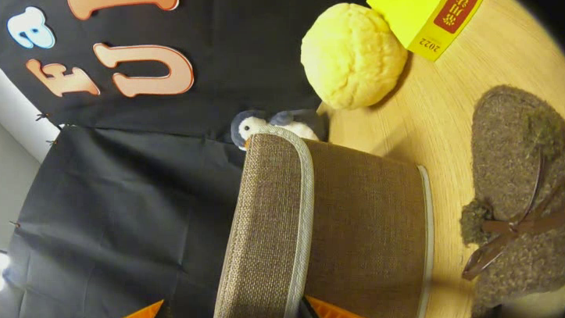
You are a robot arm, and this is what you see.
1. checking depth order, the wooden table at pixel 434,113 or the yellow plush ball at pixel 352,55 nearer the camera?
The wooden table is the nearer one.
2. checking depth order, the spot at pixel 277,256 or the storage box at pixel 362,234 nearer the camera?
The spot at pixel 277,256 is the nearer one.
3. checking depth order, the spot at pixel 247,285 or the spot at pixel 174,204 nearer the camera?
The spot at pixel 247,285 is the nearer one.
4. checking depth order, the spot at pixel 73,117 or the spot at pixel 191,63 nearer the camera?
The spot at pixel 191,63 is the nearer one.
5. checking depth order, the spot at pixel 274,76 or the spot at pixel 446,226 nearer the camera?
The spot at pixel 446,226 is the nearer one.
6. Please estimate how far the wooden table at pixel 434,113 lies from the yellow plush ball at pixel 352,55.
About 11.4 centimetres, straight-line.
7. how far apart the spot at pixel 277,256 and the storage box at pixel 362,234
It's about 7.7 centimetres.
